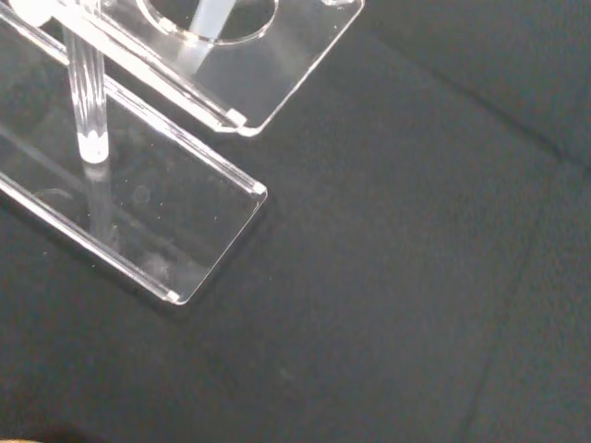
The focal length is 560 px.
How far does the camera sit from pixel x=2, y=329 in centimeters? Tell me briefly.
Depth: 30.0cm.

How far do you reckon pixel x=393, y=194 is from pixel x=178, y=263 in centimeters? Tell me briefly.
Straight line: 16.0cm.

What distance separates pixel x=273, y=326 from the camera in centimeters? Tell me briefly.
Approximately 34.2cm.

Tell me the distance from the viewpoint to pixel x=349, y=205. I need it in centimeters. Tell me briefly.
Depth: 38.8cm.

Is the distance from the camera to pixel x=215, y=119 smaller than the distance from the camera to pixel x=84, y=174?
yep

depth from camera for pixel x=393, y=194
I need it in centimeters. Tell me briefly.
Looks like 40.2cm.

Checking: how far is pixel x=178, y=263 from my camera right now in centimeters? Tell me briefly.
Looks like 33.8cm.

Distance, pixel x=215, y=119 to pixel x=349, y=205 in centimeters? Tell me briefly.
Roughly 22.5cm in a straight line.

